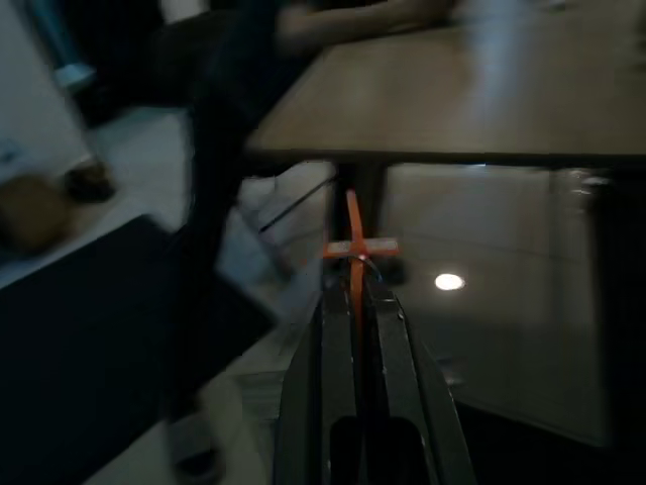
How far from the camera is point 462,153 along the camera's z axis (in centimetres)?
41.1

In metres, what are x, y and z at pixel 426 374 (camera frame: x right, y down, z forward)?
(0.019, 0.024, 0.075)

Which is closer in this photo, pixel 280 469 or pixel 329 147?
pixel 280 469

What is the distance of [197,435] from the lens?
888mm

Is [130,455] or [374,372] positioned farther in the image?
[130,455]

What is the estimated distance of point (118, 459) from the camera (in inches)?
35.64

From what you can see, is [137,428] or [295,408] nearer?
[295,408]

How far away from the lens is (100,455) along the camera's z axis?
0.910 meters

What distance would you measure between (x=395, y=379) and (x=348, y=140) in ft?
1.371

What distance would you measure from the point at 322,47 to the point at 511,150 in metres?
0.537

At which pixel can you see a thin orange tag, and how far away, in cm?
(353, 246), 11.9 cm

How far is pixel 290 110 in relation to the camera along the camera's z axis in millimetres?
566

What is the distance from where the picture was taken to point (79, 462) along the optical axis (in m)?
0.900

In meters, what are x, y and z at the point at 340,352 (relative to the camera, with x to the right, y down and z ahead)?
(0.003, 0.021, 0.078)

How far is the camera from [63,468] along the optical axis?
89.2 centimetres

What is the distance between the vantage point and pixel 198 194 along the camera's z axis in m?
1.029

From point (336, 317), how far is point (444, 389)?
0.026 meters
